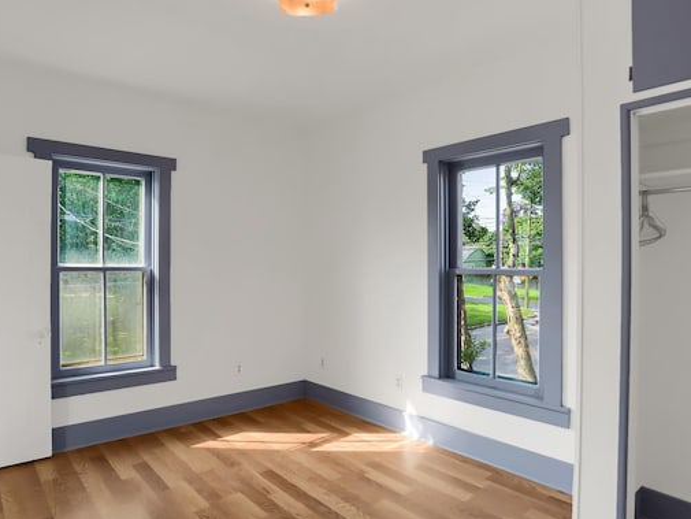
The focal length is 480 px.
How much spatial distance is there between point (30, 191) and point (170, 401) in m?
2.07

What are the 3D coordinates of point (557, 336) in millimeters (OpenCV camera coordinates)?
(1376, 501, 3194)

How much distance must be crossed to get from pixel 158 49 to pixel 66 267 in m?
1.83

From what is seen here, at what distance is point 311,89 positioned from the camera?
4.04 metres

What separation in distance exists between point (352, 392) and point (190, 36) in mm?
3309

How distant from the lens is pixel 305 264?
520cm

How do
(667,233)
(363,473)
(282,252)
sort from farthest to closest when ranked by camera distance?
1. (282,252)
2. (363,473)
3. (667,233)

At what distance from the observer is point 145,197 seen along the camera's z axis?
164 inches

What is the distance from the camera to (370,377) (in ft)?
14.6

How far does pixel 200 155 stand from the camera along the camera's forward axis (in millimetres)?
4393

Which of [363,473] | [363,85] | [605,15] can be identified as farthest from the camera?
[363,85]

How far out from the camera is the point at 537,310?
3431 millimetres

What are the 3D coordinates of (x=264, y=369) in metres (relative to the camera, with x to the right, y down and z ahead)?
(-0.83, 1.12, 4.85)

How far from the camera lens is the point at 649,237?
8.86 feet

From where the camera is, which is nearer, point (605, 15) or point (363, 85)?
point (605, 15)

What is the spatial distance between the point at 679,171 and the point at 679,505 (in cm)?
179

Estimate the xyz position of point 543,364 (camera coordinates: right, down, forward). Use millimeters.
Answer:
(1316, 704, 3258)

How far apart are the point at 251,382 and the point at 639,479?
128 inches

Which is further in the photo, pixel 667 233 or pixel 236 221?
pixel 236 221

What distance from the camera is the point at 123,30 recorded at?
2963mm

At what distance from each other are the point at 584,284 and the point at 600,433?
65cm

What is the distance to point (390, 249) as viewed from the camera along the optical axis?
4.28 metres
